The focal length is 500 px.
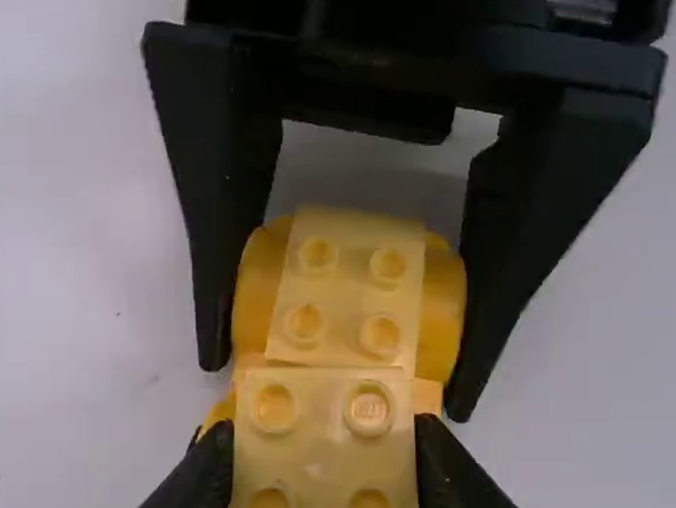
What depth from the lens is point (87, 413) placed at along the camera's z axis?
13.5 centimetres

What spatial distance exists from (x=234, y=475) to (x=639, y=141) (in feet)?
0.316

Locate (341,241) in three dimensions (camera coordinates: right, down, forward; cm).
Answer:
(0.1, -0.3, 11.4)

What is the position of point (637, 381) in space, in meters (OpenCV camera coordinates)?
(0.087, 0.037, 0.146)

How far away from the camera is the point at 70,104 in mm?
186

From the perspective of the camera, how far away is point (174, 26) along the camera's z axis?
9.7 centimetres

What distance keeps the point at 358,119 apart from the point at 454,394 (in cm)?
7.8

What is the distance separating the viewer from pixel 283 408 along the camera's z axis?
88mm

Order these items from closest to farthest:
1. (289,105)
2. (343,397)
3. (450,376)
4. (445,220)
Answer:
(343,397) → (450,376) → (289,105) → (445,220)

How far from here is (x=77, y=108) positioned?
0.186 meters

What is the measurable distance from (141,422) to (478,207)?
10.9cm

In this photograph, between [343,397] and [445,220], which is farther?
[445,220]

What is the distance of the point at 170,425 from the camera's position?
0.441ft

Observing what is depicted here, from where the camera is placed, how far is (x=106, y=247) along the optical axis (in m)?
0.159

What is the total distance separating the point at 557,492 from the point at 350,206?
103mm

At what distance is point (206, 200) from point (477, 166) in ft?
0.266

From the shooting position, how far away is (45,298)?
0.150 meters

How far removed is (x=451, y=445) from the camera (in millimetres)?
78

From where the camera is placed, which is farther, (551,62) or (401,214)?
(401,214)

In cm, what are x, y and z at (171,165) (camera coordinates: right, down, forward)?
(-3.6, -1.9, 10.6)

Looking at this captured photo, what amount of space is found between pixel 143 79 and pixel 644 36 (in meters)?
0.167

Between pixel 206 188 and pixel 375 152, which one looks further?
pixel 375 152

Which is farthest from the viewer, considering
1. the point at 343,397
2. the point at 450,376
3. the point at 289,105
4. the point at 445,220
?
the point at 445,220
